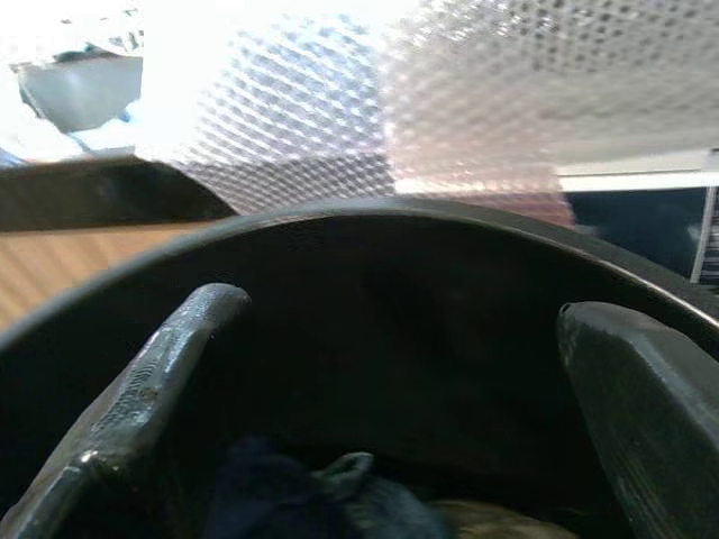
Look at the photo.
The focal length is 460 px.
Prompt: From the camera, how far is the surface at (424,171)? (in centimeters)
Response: 25 cm

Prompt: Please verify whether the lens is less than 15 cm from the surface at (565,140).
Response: No

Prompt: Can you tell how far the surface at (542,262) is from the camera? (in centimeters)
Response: 15 cm

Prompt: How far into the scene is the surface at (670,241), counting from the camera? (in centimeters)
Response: 29 cm

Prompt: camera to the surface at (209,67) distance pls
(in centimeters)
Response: 23 cm

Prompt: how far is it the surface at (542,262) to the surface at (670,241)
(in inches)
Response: 8 in

